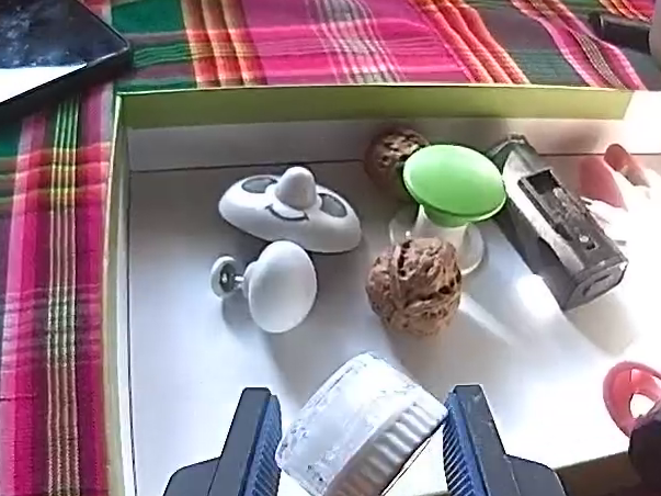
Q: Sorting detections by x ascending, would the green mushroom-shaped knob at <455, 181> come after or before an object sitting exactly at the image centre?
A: After
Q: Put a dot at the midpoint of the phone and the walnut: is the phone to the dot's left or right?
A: Left
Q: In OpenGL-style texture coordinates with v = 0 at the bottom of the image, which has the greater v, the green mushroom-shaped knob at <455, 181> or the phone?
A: The phone
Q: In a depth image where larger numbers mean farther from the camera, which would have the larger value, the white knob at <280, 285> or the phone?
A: The phone
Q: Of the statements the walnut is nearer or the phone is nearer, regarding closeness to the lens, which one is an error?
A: The phone is nearer
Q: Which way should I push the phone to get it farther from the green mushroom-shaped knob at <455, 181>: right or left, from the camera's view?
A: Left
